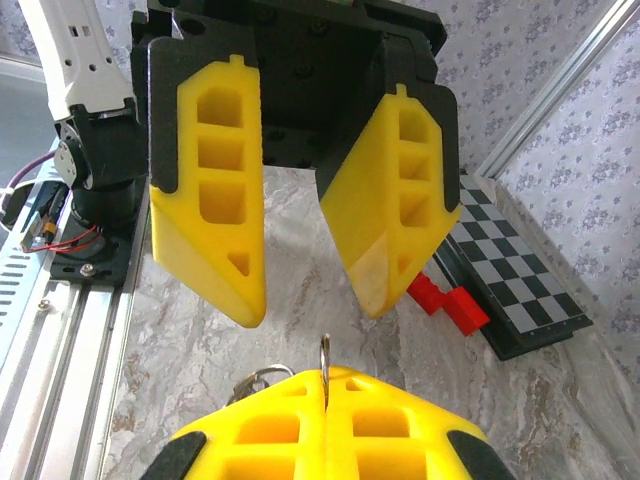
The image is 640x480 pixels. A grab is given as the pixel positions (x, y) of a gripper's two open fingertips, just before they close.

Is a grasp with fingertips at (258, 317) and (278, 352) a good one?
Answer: No

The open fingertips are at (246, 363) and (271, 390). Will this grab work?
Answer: Yes

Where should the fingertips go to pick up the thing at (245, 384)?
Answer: [[254, 364], [268, 393]]

